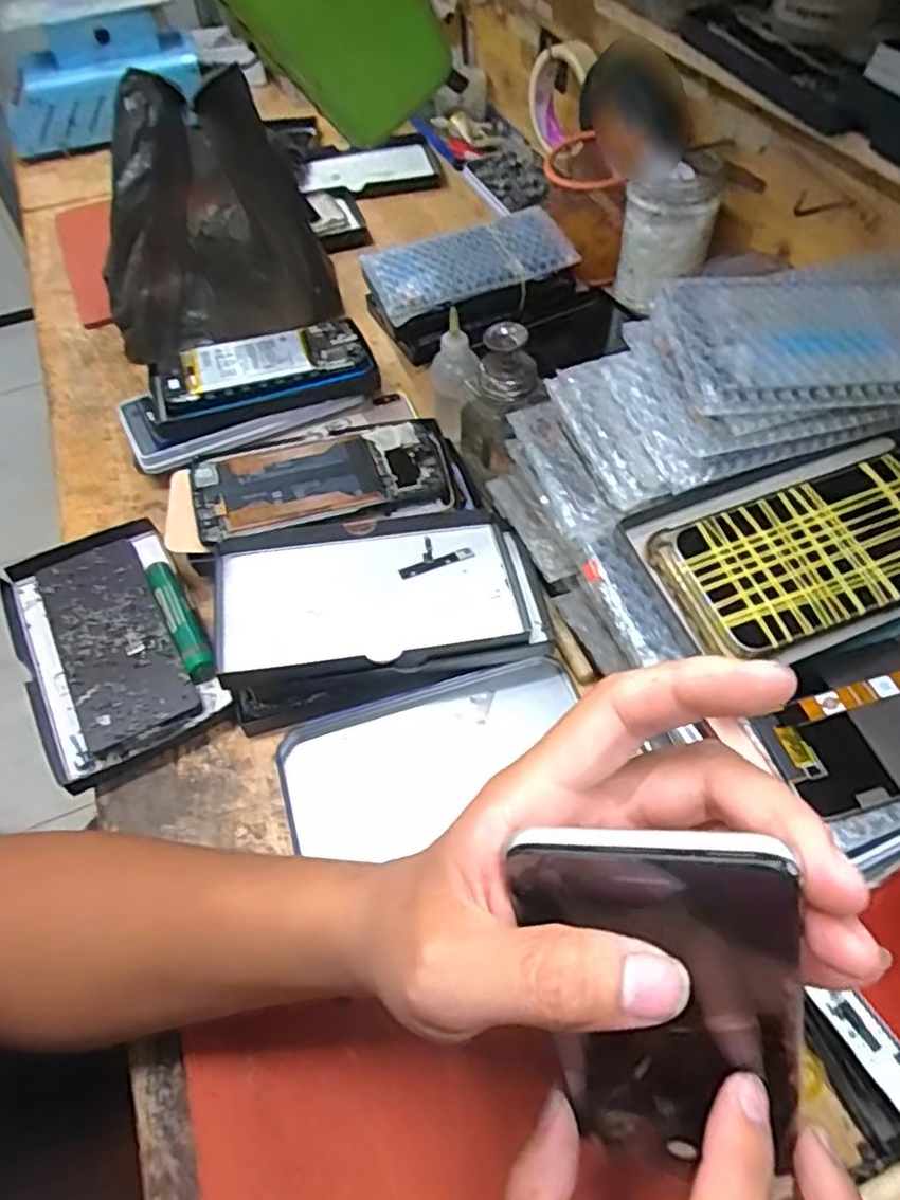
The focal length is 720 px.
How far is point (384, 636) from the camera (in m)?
0.42
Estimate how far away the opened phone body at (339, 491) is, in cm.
49.5
